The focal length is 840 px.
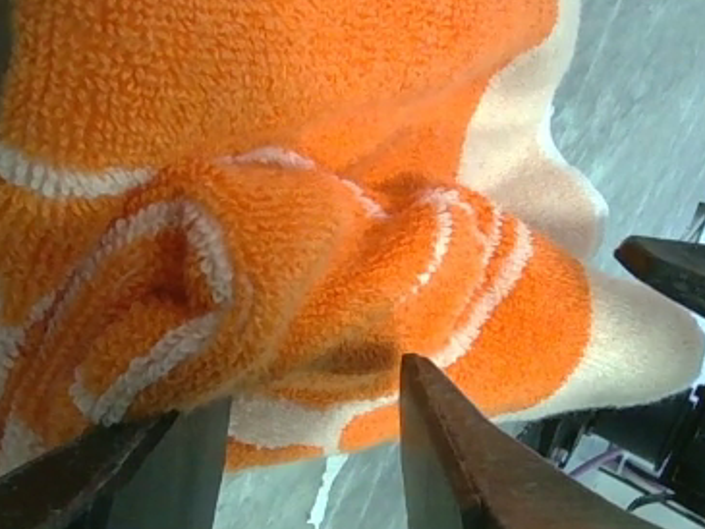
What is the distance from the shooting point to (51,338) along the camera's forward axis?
0.377 ft

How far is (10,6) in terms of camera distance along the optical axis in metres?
0.106

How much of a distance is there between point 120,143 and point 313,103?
1.36 inches

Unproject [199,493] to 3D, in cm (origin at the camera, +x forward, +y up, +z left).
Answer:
(12.5, -3.4, 2.3)

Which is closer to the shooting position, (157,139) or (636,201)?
(157,139)

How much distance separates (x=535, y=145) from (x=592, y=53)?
0.113 m

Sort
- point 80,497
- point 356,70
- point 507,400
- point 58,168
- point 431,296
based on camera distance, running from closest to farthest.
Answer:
point 80,497 < point 58,168 < point 356,70 < point 431,296 < point 507,400

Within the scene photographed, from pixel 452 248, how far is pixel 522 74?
60 mm

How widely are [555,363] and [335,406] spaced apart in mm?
57

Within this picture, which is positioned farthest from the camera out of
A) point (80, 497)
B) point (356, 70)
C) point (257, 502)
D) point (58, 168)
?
point (257, 502)

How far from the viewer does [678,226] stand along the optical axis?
0.712m

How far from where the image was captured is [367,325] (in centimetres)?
14.4

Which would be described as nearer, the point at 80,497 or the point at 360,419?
the point at 80,497

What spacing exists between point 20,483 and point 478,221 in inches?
4.30

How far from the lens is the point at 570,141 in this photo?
1.110 ft

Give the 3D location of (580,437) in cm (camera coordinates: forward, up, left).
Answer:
(60.5, -12.5, -16.5)

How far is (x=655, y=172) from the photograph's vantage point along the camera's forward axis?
1.712 feet

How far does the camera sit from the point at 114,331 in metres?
0.116

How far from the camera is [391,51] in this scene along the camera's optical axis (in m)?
0.139

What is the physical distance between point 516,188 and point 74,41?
5.66 inches

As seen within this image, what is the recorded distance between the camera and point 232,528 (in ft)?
0.733

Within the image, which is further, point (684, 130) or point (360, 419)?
point (684, 130)

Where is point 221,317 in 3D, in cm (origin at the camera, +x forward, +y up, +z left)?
(11.8, -0.8, 1.9)
